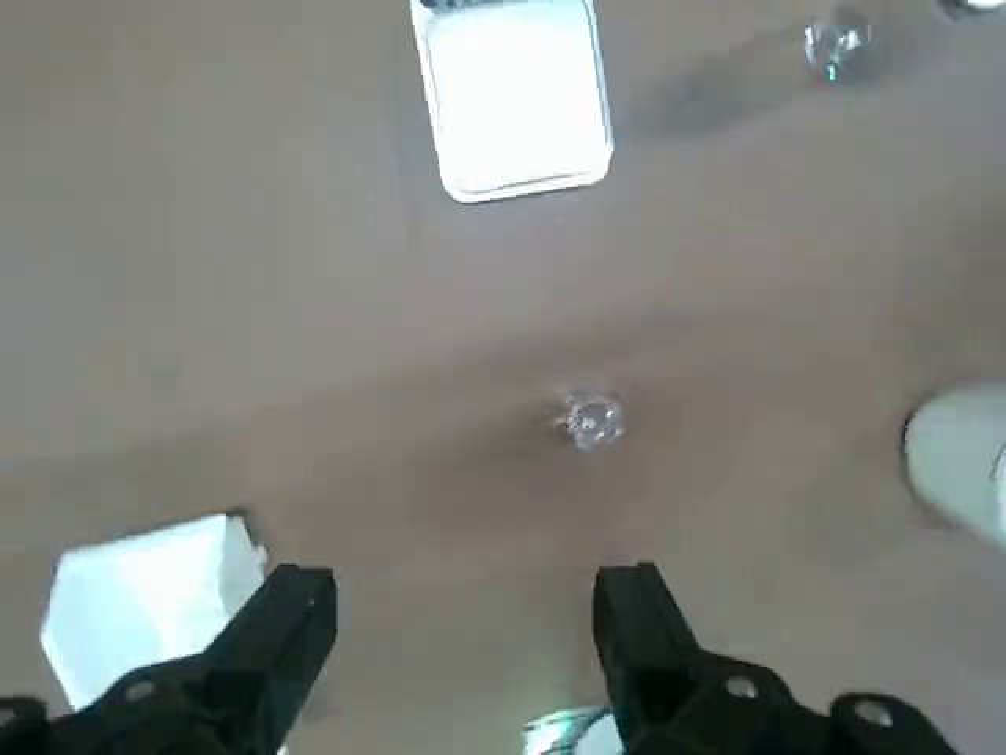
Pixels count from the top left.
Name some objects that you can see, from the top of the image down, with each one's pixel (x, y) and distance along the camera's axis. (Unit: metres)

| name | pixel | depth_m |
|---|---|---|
| clear crystal knob | [841, 35] | 0.536 |
| white rectangular tray | [514, 90] | 0.508 |
| clear crystal knob | [591, 422] | 0.610 |
| white cylindrical bottle | [956, 441] | 0.564 |
| white box | [118, 607] | 0.563 |

